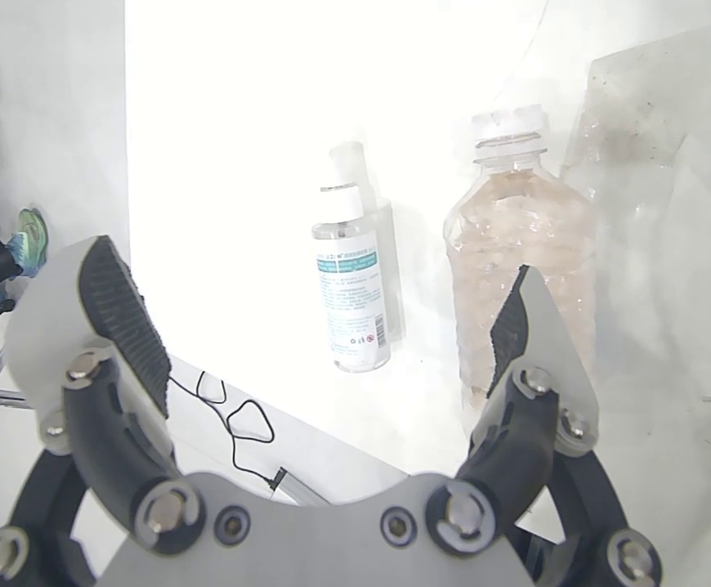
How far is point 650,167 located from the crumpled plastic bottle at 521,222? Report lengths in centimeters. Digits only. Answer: 7.2
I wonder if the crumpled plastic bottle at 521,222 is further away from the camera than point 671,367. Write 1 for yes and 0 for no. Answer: 0
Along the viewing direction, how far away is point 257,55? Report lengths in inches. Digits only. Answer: 9.1
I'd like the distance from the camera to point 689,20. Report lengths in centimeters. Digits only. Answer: 15.9
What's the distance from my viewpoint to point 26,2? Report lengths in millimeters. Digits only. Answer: 986
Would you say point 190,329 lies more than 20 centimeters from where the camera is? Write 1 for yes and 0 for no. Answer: 1
